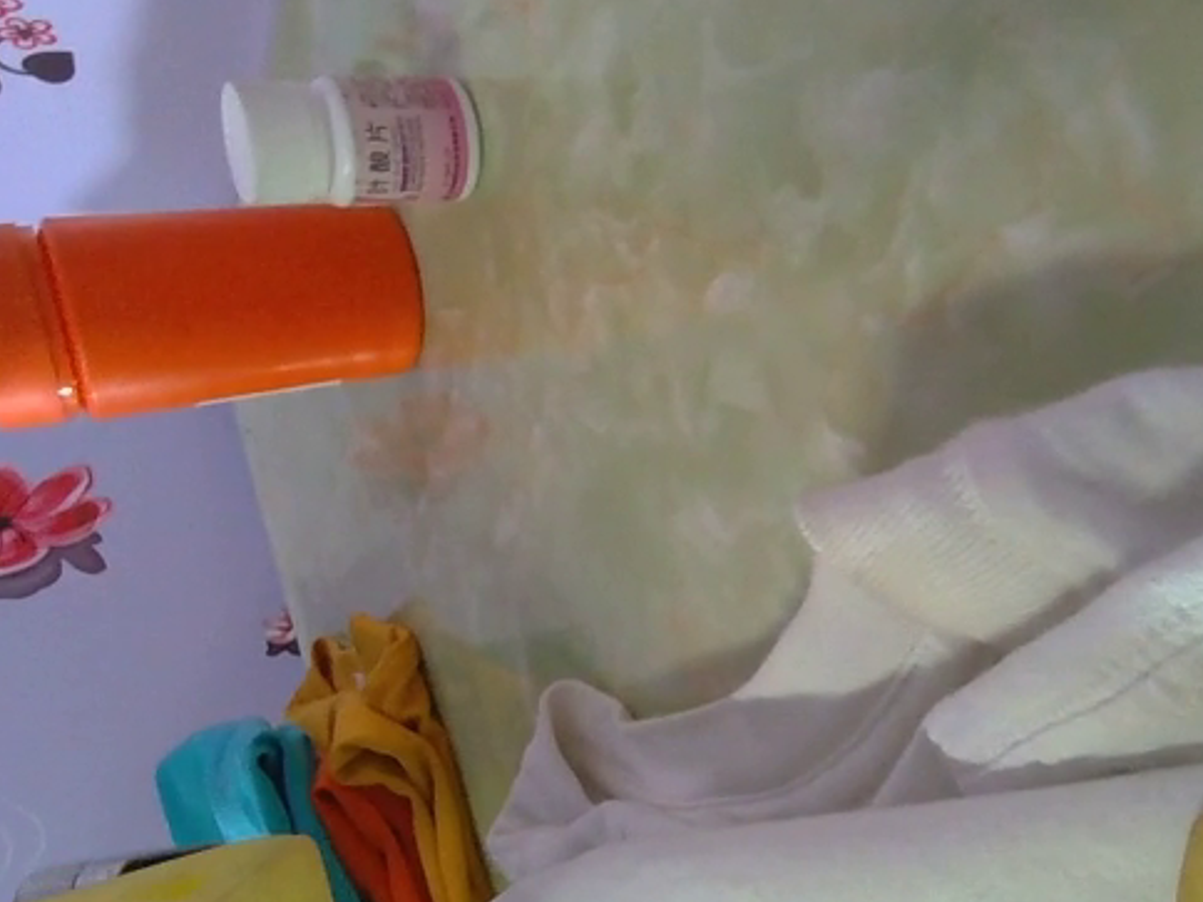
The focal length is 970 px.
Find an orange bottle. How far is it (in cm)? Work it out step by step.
Pixel: (108, 316)
Opposite edges: (176, 215), (193, 403)
Apparent size = √((193 − 176)² + (403 − 215)²) = 189 px
Physical size ≈ 4.9 cm
Depth = focal length × physical size ÷ apparent size = 970 × 4.9 ÷ 189 = 25.1 cm
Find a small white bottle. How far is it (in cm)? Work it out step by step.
Pixel: (344, 142)
Opposite edges: (224, 141), (478, 141)
Apparent size = 478 − 224 = 254 px
Physical size ≈ 5.4 cm
Depth = focal length × physical size ÷ apparent size = 970 × 5.4 ÷ 254 = 20.6 cm
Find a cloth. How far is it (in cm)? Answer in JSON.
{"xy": [366, 709], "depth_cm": 36.5}
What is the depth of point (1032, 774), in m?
0.111
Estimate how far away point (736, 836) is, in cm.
15.7
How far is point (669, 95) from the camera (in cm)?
16.2
